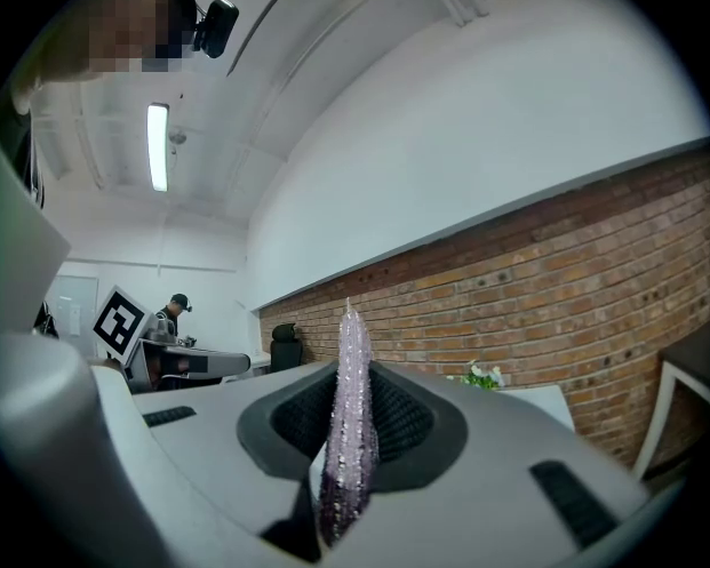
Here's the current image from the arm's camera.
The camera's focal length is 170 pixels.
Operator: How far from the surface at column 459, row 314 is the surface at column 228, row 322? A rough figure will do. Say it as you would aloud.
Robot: Three hundred two centimetres
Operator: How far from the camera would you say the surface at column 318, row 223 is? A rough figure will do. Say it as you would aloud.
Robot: One hundred seventeen centimetres
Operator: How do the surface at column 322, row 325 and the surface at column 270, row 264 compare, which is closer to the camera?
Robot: The surface at column 322, row 325
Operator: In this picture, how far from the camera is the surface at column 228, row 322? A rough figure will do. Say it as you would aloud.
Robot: Two hundred thirty-six centimetres
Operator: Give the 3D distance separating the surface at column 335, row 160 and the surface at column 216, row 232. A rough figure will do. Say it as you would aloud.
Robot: Two hundred sixty-six centimetres
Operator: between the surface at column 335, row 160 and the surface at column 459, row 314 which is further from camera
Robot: The surface at column 335, row 160
